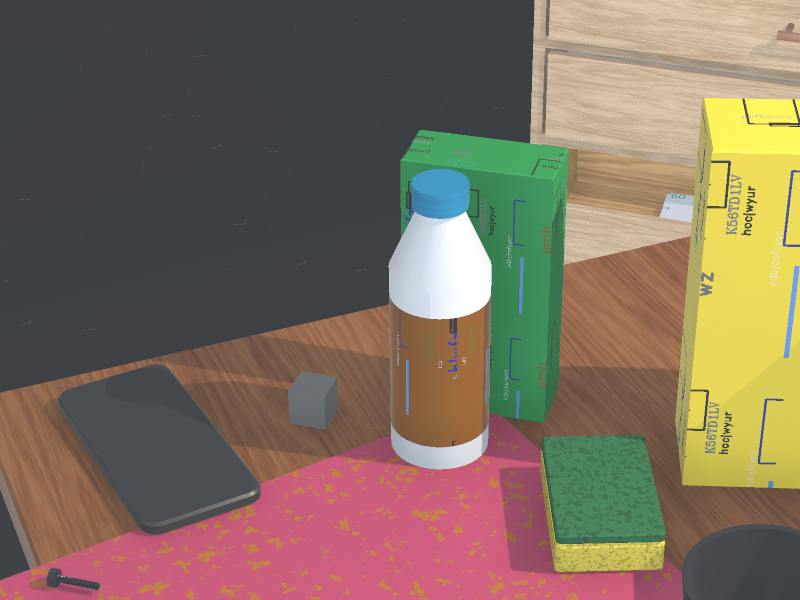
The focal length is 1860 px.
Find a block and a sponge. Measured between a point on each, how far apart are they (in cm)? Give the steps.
Block: at (313, 400), depth ~ 104.7 cm
Sponge: at (601, 504), depth ~ 95.2 cm
Difference across the image ~ 15.9 cm
Depth difference = 104.7 - 95.2 = 9.5 cm
Total distance = sqrt(difference across the image**2 + depth difference**2) = sqrt(15.9**2 + 9.5**2) = 18.5 cm
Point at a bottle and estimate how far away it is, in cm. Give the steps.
Position in the image: (439, 328)
Edge pixels: (440, 169), (440, 468)
Size in the image = 468 - 169 = 299 px
Actual size ~ 16.9 cm
Distance from the camera = focal length * actual size / size in the image = 1860 * 16.9 / 299 = 105.1 cm
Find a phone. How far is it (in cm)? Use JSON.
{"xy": [158, 449], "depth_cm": 102.4}
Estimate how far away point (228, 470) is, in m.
1.007
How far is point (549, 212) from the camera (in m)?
0.985
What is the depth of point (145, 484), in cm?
99.7
